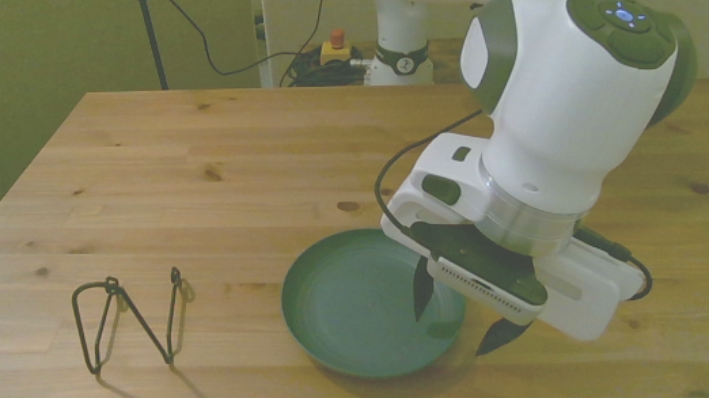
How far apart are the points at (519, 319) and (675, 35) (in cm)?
26.6
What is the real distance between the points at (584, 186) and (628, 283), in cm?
10.2
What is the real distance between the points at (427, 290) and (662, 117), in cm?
24.8
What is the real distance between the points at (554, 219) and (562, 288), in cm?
8.4
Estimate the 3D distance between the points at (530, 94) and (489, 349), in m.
0.275
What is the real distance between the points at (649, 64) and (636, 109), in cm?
2.8
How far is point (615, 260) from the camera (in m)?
0.391
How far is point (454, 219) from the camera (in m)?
0.439
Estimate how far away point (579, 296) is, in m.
0.407
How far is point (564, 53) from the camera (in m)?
0.315
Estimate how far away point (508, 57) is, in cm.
37.0
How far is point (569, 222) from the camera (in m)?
0.368
